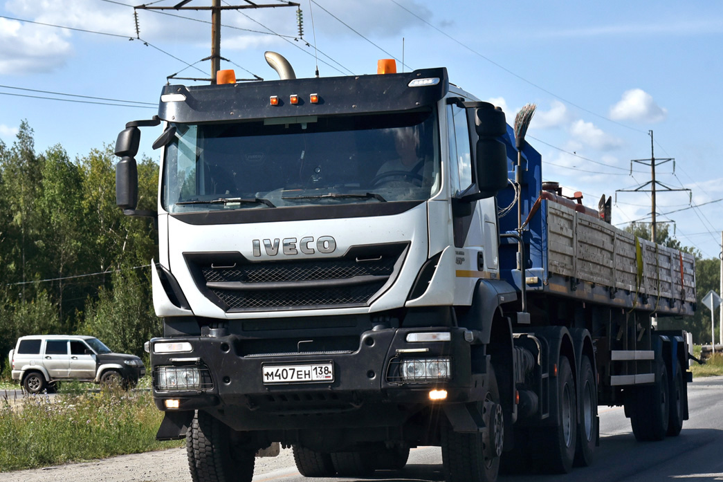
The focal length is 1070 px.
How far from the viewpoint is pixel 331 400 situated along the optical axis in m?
7.93

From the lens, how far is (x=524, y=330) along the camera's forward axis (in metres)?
10.5

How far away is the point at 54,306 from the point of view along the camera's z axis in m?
56.3

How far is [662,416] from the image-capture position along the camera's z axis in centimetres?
1534

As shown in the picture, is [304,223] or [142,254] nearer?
[304,223]

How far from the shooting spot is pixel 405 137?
8067mm

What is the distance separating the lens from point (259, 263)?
25.9 ft

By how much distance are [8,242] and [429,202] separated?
65.0 metres

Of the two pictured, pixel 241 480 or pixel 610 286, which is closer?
pixel 241 480

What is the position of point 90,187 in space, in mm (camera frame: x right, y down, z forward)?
(-19884, -3907, 78386)

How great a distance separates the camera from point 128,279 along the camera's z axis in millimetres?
53368

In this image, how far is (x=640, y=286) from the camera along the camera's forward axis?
15118 mm

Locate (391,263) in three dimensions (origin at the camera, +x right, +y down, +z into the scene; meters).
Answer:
(0.22, 0.17, 7.78)

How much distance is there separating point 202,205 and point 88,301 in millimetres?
57601

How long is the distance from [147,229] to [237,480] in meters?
65.5

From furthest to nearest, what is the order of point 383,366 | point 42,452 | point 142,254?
1. point 142,254
2. point 42,452
3. point 383,366

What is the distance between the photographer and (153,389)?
325 inches

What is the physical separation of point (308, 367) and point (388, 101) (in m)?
2.08

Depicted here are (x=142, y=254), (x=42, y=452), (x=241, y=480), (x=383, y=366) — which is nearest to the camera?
(x=383, y=366)

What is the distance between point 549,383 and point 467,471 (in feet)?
7.04

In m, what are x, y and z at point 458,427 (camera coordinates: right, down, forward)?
(0.73, 1.40, 8.06)

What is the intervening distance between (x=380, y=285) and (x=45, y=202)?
75303 mm

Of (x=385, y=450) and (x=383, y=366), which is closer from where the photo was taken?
(x=383, y=366)
